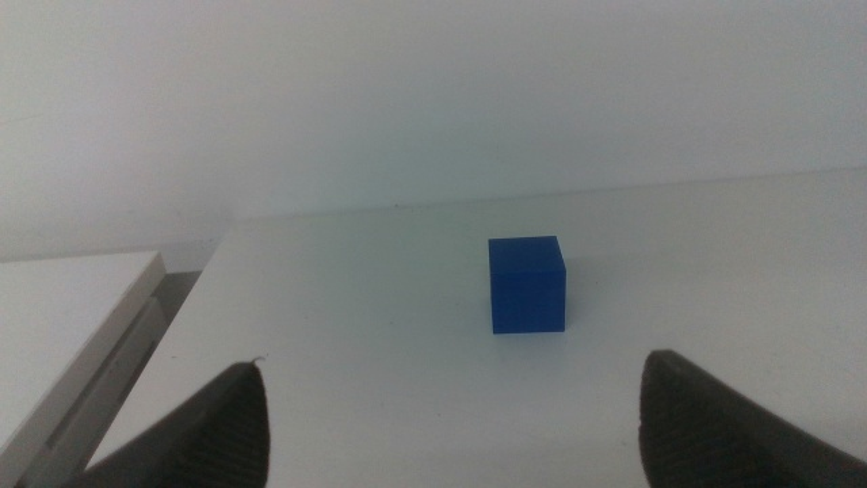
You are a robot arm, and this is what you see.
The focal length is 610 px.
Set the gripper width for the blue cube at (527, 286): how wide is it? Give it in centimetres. Somewhere near 4.9 cm.
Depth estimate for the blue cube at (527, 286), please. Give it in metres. Depth: 0.406 m.
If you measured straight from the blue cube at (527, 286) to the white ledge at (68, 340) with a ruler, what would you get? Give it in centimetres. About 35.4 cm apart.
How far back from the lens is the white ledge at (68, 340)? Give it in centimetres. Approximately 47.4 cm.
